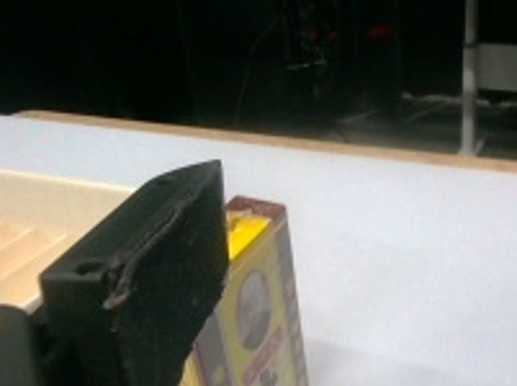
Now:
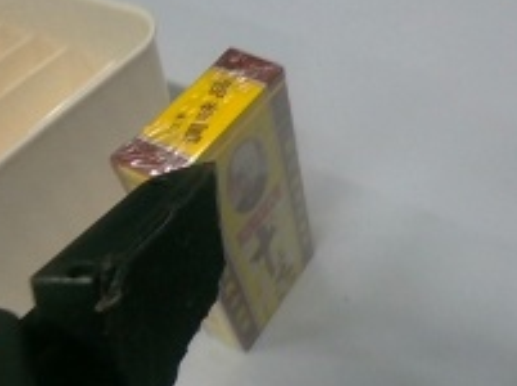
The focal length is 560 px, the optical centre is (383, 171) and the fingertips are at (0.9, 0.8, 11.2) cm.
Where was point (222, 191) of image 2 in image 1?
[232, 319]
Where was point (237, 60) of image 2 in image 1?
[244, 203]
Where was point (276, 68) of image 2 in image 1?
[279, 207]
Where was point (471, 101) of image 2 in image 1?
[451, 264]
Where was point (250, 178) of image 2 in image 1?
[256, 312]
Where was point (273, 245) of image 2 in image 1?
out of view
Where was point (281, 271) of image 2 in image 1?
out of view
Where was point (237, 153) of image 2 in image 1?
[246, 281]
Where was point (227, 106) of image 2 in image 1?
[237, 236]
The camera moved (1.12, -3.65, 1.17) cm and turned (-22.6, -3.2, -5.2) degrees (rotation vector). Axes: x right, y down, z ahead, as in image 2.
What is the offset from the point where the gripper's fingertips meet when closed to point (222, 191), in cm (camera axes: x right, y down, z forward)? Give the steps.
In image 1: (232, 319)
Lens distortion: small
Corrected for the turn = (232, 319) rotated by (22.6, 3.2, 5.2) degrees = (266, 82)
Shift in y = 82 - 191 = -109 px
Pixels from centre = 82 - 171 = -89 px
Depth = (focal length * move down - pixels from centre * move ahead) / shift = (560 * (-3.65) - (-89) * 1.17) / (-109) = (-2044 - (-104.13)) / (-109) = -1939.87 / (-109) = 17.8 cm
Right of the camera = (x - centre x) * depth / focal length = (222 - 383) * 17.8 / 560 = -5.1 cm
Down from the camera = (y - centre y) * depth / focal length = (191 - 171) * 17.8 / 560 = 0.6 cm
From the fingertips = (right, down, depth) - fingertips = (-5.1, 0.6, 17.8) - (0.9, 0.8, 11.2) = (-6.0, -0.2, 6.6) cm
Would closing now pinch that exact spot? no
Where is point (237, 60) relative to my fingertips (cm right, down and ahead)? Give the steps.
In image 1: (244, 203)
Lens distortion: small
Corrected for the turn = (244, 203) rotated by (22.6, 3.2, 5.2) degrees = (278, -37)
Shift in y = -37 - 60 = -97 px
Pixels from centre = -37 - 171 = -208 px
Depth = (focal length * move down - pixels from centre * move ahead) / shift = (560 * (-3.65) - (-208) * 1.17) / (-97) = (-2044 - (-243.36)) / (-97) = -1800.64 / (-97) = 18.6 cm
Right of the camera = (x - centre x) * depth / focal length = (237 - 383) * 18.6 / 560 = -4.8 cm
Down from the camera = (y - centre y) * depth / focal length = (60 - 171) * 18.6 / 560 = -3.7 cm
From the fingertips = (right, down, depth) - fingertips = (-4.8, -3.7, 18.6) - (0.9, 0.8, 11.2) = (-5.7, -4.5, 7.4) cm
Would closing now pinch that exact spot? no
